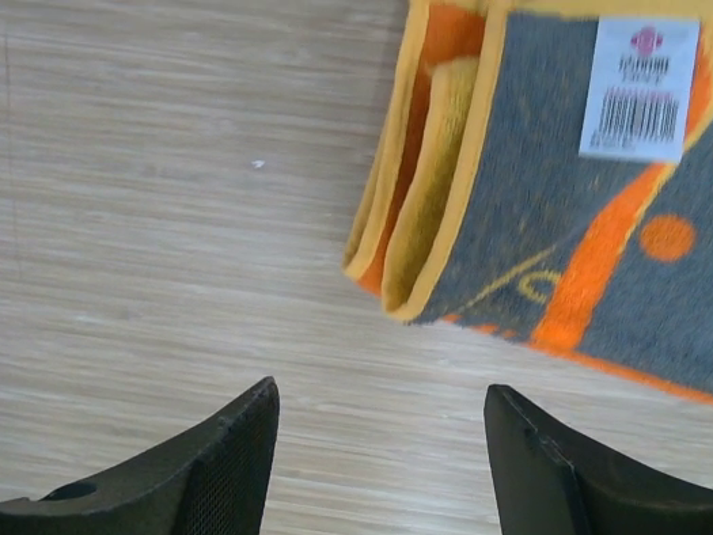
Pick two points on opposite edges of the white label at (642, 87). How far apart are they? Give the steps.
Actual size ~ 3.4 cm
Opposite edges: (591, 81), (688, 94)
Apparent size = sqrt((688 - 591)**2 + (94 - 81)**2) = 98 px
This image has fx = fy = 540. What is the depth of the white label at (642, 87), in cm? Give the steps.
Depth = focal length * actual size / apparent size = 540 * 3.4 / 98 = 18.7 cm
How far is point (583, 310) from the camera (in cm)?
21.6
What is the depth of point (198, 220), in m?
0.228
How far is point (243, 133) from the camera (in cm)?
21.2
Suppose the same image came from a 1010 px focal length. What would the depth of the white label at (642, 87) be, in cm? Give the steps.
Depth = focal length * actual size / apparent size = 1010 * 3.4 / 98 = 35.0 cm
